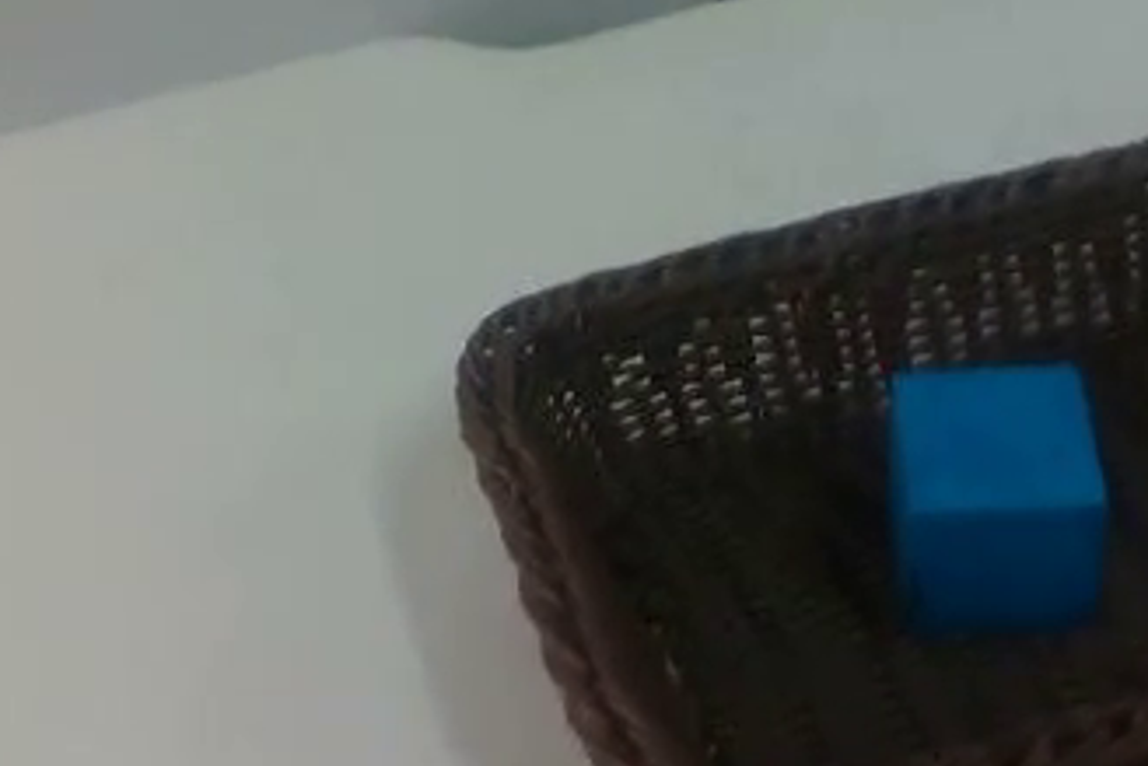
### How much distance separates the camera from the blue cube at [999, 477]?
54.1 centimeters

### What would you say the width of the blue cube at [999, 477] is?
5.2 centimeters

